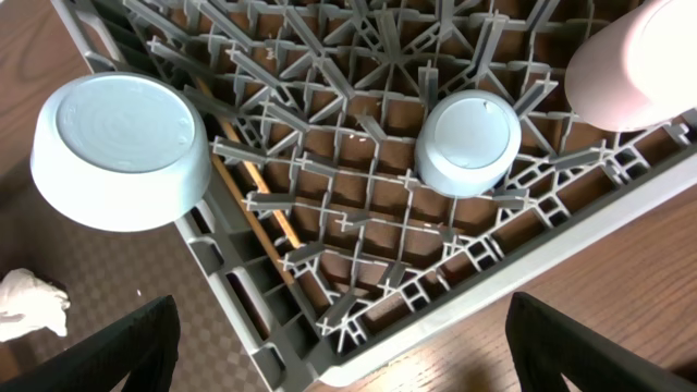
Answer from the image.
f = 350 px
How far does the TCP still need to travel forward to reach the level of the pinkish cup at (630,83)?
=> ~11.8 cm
How far is the white bowl at (122,159) from the end of the gripper fingers?
=> ~20.0 cm
In image terms, is the pinkish cup at (630,83) left of the end effector?
=> No
